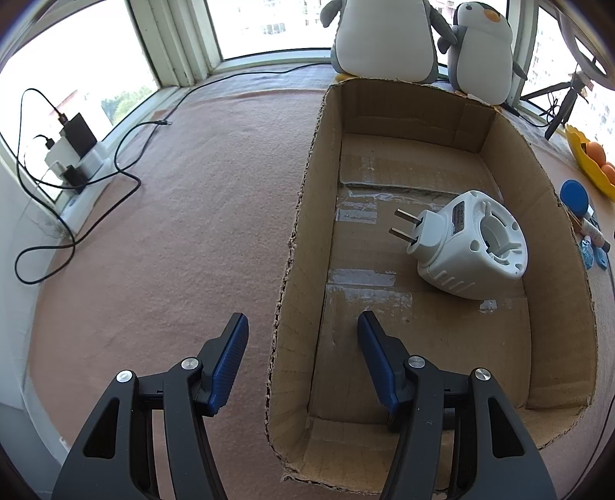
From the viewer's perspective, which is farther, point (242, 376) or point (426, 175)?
point (426, 175)

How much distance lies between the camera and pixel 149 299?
0.153m

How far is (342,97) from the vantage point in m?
0.175

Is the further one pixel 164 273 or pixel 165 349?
pixel 164 273

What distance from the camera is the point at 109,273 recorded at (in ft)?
0.558

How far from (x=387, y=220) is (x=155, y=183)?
242 mm

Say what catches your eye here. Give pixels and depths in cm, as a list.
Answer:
- counter [173,230]: 18.2 cm
- cardboard box [307,215]: 10.2 cm

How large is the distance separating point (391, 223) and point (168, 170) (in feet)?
0.787

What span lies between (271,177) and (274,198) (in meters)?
0.027

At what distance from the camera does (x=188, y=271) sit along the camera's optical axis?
0.161 m

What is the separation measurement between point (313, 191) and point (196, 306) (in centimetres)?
10.8

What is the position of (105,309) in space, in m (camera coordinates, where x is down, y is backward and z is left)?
(0.047, -0.153, 0.176)

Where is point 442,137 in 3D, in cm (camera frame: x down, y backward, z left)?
(-12.1, -18.8, -14.2)

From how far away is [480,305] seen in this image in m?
0.119

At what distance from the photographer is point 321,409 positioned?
10.6 cm

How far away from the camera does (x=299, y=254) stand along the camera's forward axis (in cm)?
9.2

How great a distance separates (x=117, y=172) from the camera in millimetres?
236

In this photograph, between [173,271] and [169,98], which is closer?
[173,271]
